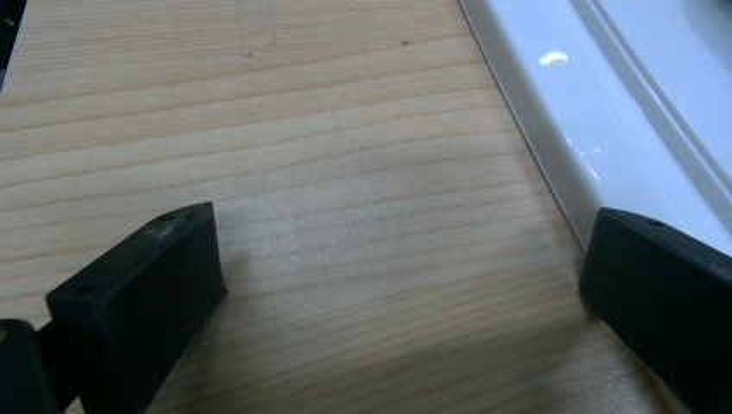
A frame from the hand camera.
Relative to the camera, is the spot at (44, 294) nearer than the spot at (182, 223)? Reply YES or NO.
NO
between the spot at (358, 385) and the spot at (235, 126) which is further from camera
The spot at (235, 126)
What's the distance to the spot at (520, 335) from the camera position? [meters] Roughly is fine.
0.09 m
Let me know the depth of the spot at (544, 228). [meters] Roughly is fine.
0.10 m
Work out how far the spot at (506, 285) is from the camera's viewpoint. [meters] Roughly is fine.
0.10 m
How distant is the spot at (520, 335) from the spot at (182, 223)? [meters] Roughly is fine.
0.08 m
